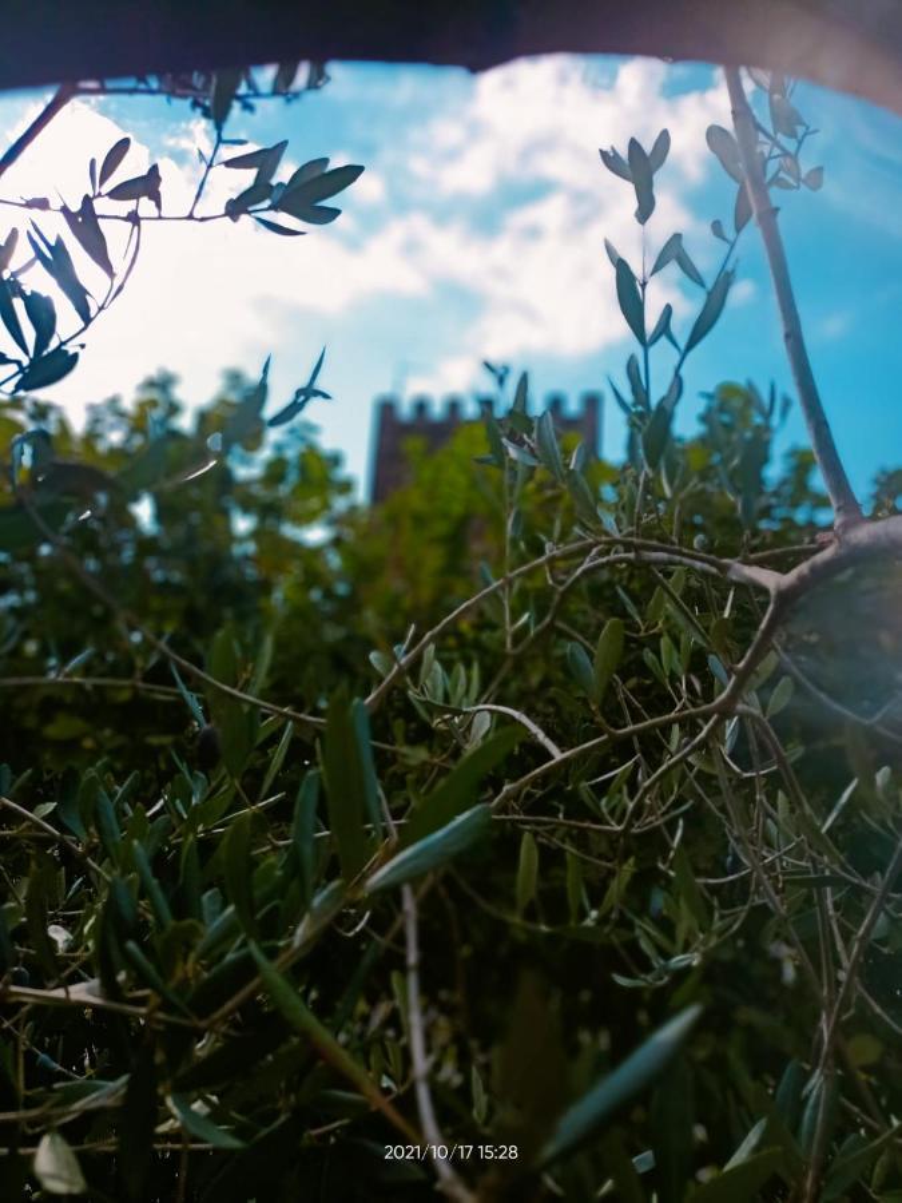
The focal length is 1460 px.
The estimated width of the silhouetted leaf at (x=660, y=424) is 10 mm.
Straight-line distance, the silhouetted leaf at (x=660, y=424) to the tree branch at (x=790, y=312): 157 mm.
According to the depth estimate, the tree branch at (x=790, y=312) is 737 mm from the camera.
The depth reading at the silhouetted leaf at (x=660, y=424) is 622 mm.
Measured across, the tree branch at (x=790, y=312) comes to 8 mm.
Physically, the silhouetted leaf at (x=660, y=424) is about 40 mm in length.
